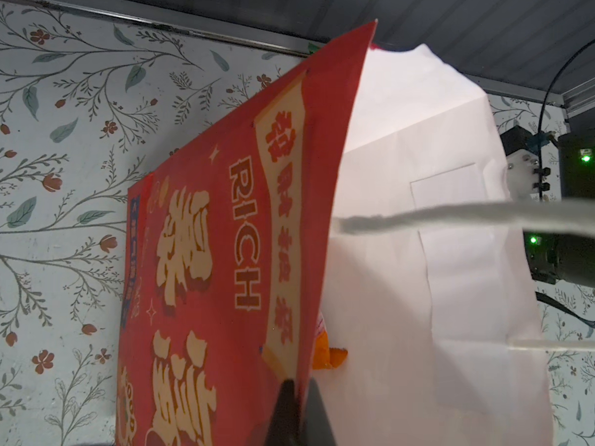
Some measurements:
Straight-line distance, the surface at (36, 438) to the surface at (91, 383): 2.0 in.
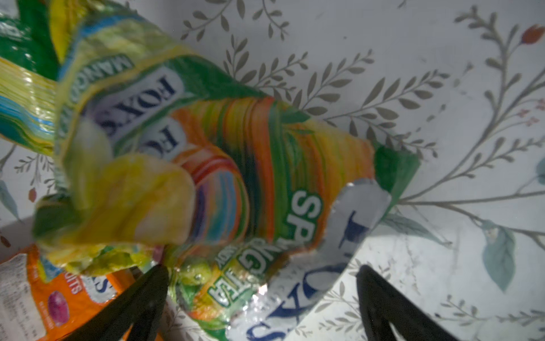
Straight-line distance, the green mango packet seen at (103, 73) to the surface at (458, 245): 6.9 in.
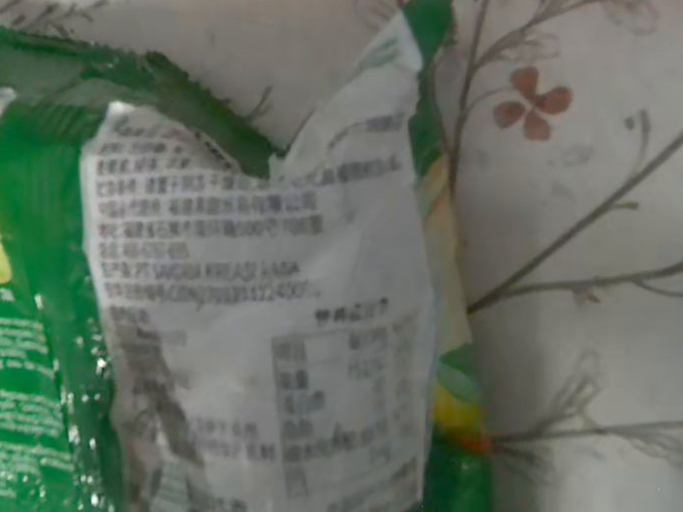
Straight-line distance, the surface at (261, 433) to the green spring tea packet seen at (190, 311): 0.7 in.
